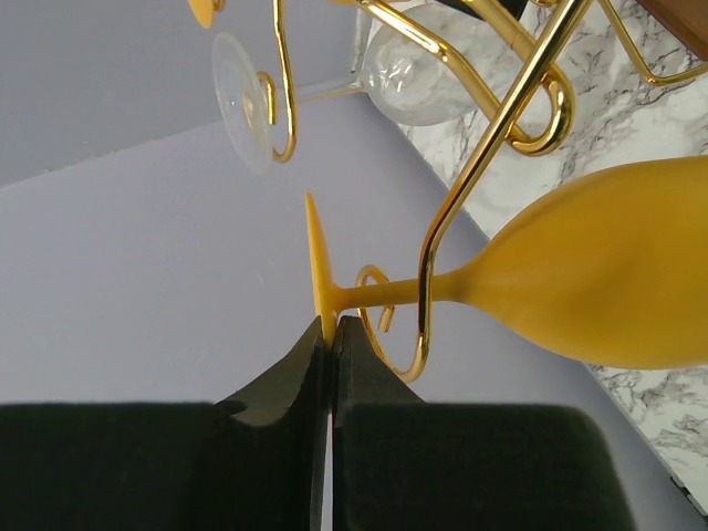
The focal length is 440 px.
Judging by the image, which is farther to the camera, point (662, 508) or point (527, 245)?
point (662, 508)

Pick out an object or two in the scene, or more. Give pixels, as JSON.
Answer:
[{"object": "wine glass rack", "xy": [489, 145]}, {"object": "orange wine glass", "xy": [597, 278]}]

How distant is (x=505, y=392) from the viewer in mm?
479

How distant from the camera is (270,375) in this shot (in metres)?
0.09

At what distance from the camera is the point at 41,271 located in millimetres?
456

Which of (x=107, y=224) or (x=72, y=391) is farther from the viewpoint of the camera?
(x=107, y=224)

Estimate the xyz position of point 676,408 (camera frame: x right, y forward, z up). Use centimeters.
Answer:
(29.1, 39.1, -12.5)

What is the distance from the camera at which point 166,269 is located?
481mm

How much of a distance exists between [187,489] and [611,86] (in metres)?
0.40

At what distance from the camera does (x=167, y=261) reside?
48.6 cm

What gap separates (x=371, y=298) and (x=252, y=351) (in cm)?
33.5

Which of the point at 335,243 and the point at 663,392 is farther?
the point at 335,243

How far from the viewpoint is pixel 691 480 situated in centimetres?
41.0

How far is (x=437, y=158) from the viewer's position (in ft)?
1.78

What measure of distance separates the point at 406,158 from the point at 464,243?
15.0cm

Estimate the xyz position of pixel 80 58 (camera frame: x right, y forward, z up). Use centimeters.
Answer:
(-28.8, 44.4, 22.1)

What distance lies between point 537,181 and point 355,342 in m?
0.37

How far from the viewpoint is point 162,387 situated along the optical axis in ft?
1.38
